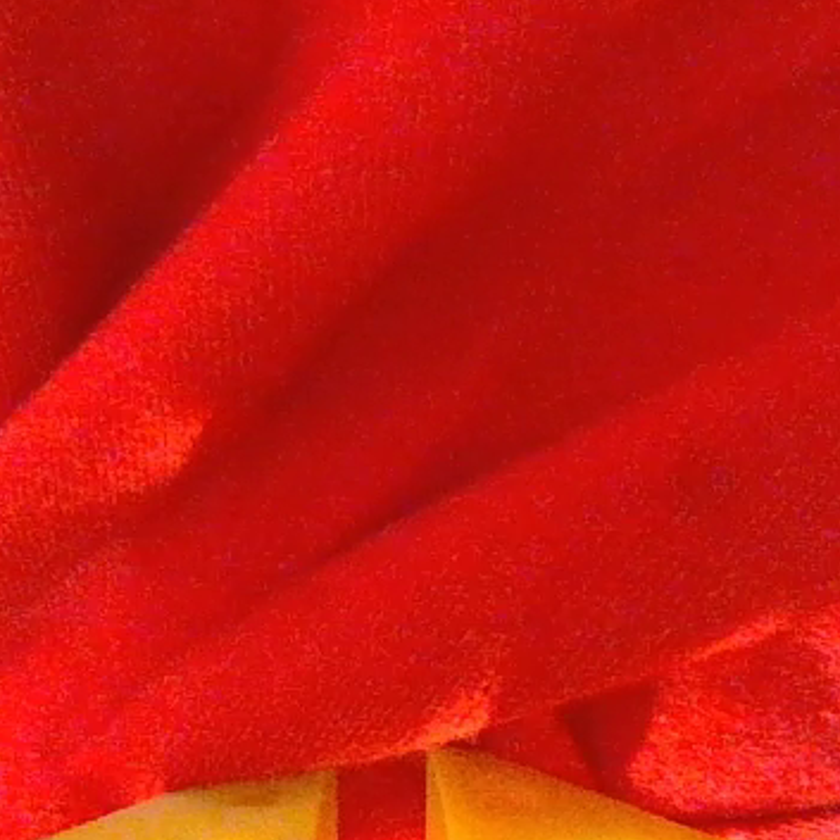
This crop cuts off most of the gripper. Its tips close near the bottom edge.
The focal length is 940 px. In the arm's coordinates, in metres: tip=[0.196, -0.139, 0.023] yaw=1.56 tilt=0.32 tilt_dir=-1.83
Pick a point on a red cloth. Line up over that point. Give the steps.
Red cloth: pixel (198, 329)
Spot straight below the gripper: (380, 797)
Error right in the picture ≈ -0.016 m
Error up in the picture ≈ 0.048 m
Picture right, in the arm's axes = (cos(yaw), sin(yaw)) = (cos(1.56), sin(1.56)) = (0.011, 1.000)
Picture up, in the arm's axes = (-sin(yaw), cos(yaw)) = (-1.000, 0.011)
Move = error right × picture right + error up × picture up = -0.016 × (0.011, 1.000) + 0.048 × (-1.000, 0.011) = (-0.048, -0.015) m
New position = tip + move = (0.196, -0.139) + (-0.048, -0.015) = (0.148, -0.154) m
Distance to move = √((-0.048)² + (-0.015)²) = 0.050 m
Lined up before moving (within 0.02 m)? 0.050 ≥ 0.02, so no
